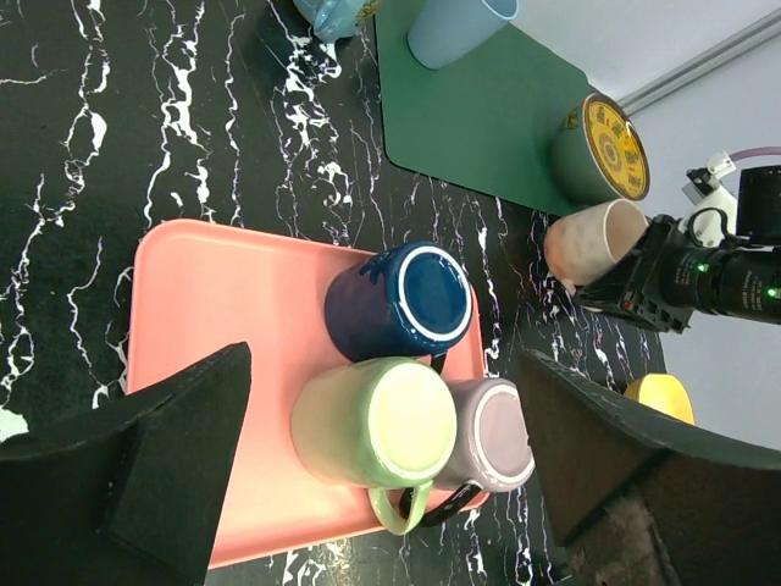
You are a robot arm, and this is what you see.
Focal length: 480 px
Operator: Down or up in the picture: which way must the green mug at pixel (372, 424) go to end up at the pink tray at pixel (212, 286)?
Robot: up
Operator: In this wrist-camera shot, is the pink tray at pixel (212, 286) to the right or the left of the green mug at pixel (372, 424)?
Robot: left
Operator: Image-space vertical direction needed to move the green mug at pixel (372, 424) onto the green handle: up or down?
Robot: down
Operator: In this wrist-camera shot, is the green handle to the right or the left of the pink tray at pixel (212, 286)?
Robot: right
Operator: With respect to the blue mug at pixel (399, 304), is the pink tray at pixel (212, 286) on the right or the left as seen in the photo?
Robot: left
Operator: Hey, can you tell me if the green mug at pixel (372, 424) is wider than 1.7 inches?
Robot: yes
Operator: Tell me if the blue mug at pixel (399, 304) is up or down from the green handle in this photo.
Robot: up
